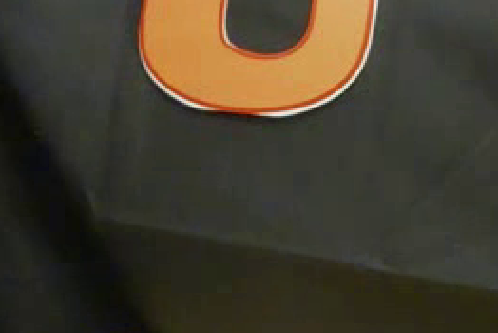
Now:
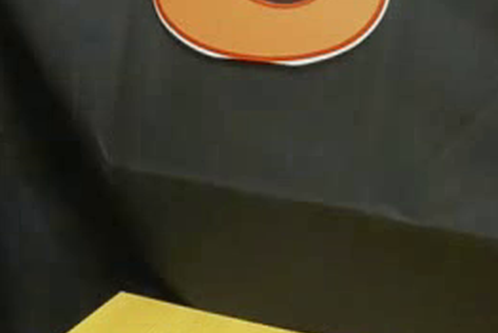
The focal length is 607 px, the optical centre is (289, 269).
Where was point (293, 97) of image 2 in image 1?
[278, 149]
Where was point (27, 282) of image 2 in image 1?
[19, 330]
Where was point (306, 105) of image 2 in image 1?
[291, 156]
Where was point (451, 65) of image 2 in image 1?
[432, 113]
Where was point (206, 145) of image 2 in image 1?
[192, 195]
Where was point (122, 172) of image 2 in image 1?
[111, 221]
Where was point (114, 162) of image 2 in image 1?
[104, 212]
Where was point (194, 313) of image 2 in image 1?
out of view
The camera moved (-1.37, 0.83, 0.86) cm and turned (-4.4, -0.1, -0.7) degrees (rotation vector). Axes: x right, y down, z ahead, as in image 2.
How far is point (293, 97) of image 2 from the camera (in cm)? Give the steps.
Same point in image 1: (278, 149)
Lens distortion: too large to triangulate
Estimated depth ≈ 60.6 cm
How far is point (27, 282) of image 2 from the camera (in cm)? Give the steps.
Same point in image 1: (19, 330)
Lens distortion: too large to triangulate
Estimated depth ≈ 77.7 cm
